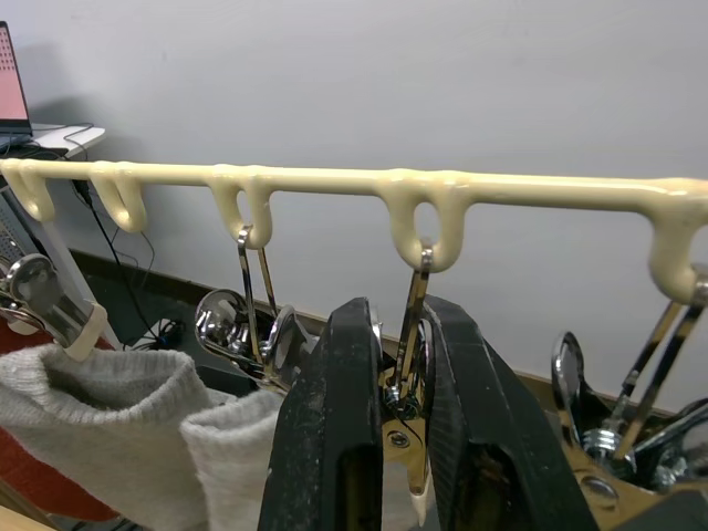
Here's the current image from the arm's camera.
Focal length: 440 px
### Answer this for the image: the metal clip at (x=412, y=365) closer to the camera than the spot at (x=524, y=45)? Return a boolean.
True

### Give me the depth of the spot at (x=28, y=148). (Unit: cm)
90.1 cm.

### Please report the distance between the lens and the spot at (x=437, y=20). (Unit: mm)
674 mm.

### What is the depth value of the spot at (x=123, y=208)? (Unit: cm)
12.8 cm.

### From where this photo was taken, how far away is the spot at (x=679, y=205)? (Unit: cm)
7.1 cm.

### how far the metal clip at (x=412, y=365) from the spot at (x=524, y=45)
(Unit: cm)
69.9 cm.

